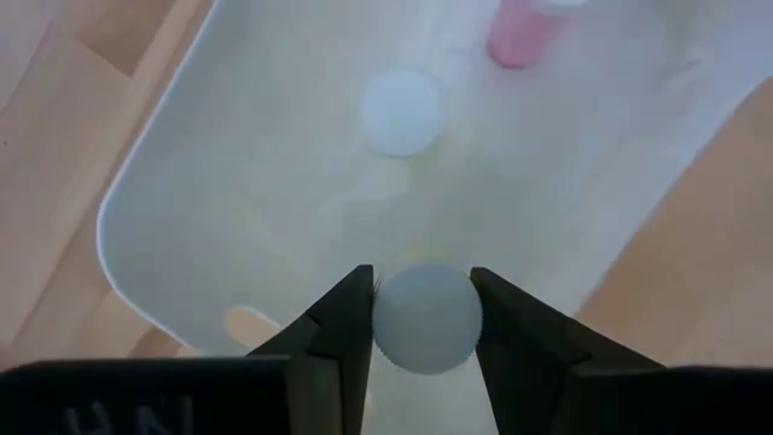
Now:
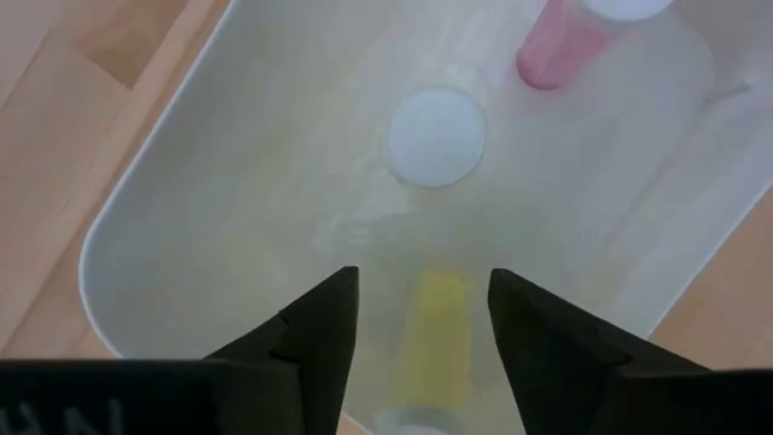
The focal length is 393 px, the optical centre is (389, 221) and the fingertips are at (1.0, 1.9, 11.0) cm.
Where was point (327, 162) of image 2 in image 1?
[314, 142]
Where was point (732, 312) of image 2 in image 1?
[675, 259]
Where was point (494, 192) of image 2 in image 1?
[467, 163]
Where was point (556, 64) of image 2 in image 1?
[518, 45]
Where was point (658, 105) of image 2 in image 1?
[618, 78]
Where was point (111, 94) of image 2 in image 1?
[112, 83]
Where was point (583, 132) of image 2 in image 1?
[549, 105]
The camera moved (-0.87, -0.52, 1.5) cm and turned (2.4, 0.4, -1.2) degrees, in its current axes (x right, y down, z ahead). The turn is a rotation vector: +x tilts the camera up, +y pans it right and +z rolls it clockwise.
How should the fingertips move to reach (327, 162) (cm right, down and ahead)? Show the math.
Same point in image 1: (314, 142)
Lens distortion: small
Corrected for the turn = (314, 142) rotated by (-2.4, -0.4, 1.2) degrees = (313, 157)
Parallax in x = 313 - 327 = -14 px
Pixels from centre = 313 - 389 = -76 px
Depth = (focal length * move right - pixels from centre * move ahead) / parallax = (393 * (-0.87) - (-76) * 1.5) / (-14) = (-341.91 - (-114)) / (-14) = -227.91 / (-14) = 16.3 cm
Right of the camera = (x - centre x) * depth / focal length = (327 - 389) * 16.3 / 393 = -2.6 cm
Down from the camera = (y - centre y) * depth / focal length = (162 - 221) * 16.3 / 393 = -2.4 cm
From the fingertips = (right, down, depth) - fingertips = (-2.6, -2.4, 16.3) - (1.0, 1.9, 11.0) = (-3.6, -4.3, 5.3) cm
Would the fingertips close on that exact spot? no
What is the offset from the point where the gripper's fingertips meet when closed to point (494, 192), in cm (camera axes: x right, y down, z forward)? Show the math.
Same point in image 1: (467, 163)
Lens distortion: small
Corrected for the turn = (467, 163) rotated by (-2.4, -0.4, 1.2) degrees = (465, 181)
Parallax in x = 465 - 494 = -29 px
Pixels from centre = 465 - 389 = 76 px
Depth = (focal length * move right - pixels from centre * move ahead) / parallax = (393 * (-0.87) - 76 * 1.5) / (-29) = (-341.91 - 114) / (-29) = -455.91 / (-29) = 15.7 cm
Right of the camera = (x - centre x) * depth / focal length = (494 - 389) * 15.7 / 393 = 4.2 cm
Down from the camera = (y - centre y) * depth / focal length = (192 - 221) * 15.7 / 393 = -1.2 cm
From the fingertips = (right, down, depth) - fingertips = (4.2, -1.2, 15.7) - (1.0, 1.9, 11.0) = (3.2, -3.1, 4.7) cm
Would the fingertips close on that exact spot? no
